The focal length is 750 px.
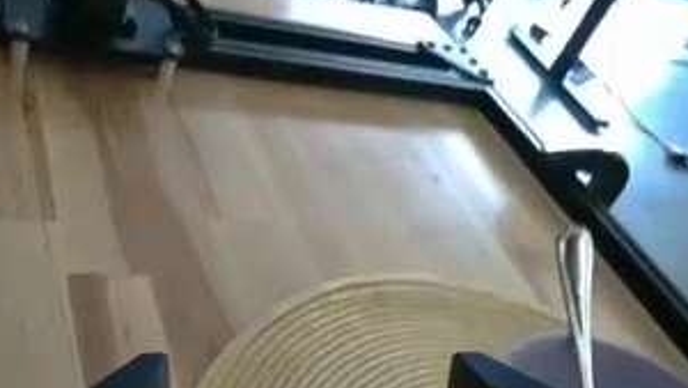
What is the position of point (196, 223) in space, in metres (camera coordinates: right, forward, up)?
(-0.087, 0.430, -0.017)

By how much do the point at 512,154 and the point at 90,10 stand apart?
0.365 metres

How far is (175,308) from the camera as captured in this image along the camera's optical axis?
371 mm

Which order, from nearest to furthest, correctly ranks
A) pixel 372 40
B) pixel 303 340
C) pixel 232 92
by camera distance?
pixel 303 340 < pixel 232 92 < pixel 372 40

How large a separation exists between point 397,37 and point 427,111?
10.0 centimetres

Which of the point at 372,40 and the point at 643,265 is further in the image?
the point at 372,40

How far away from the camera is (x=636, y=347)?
510mm

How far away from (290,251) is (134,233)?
0.094 m

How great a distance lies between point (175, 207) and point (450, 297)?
17.7 cm

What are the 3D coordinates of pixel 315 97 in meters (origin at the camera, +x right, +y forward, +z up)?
(-0.025, 0.611, 0.077)

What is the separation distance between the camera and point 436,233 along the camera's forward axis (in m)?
0.525

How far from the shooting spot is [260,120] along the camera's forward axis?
549 mm

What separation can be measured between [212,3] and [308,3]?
0.117 meters

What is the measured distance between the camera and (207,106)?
21.07 inches

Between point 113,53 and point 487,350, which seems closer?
point 487,350

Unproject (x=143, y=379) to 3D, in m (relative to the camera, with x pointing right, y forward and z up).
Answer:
(-0.025, 0.090, -0.023)

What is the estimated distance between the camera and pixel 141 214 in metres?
0.418

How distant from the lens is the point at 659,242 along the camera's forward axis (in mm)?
2490

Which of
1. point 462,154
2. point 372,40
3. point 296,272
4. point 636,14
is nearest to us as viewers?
point 296,272

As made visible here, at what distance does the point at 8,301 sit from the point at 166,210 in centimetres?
11.8

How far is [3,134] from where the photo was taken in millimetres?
425

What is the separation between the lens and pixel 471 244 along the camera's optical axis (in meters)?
0.531

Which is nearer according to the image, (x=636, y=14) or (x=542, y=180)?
(x=542, y=180)
